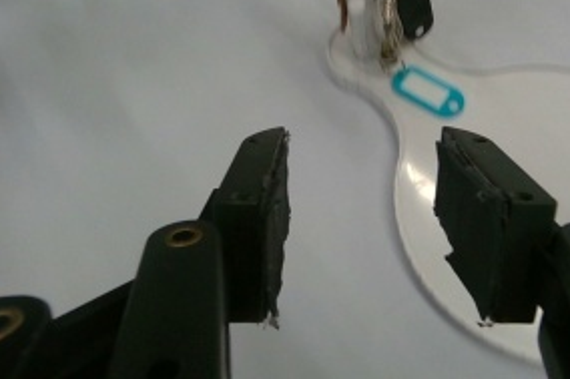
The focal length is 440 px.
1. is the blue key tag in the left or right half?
Right.
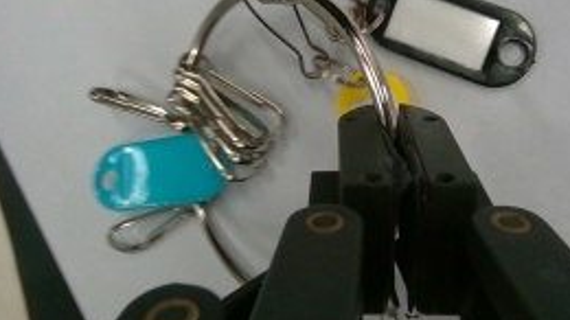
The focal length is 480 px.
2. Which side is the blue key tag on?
Left.
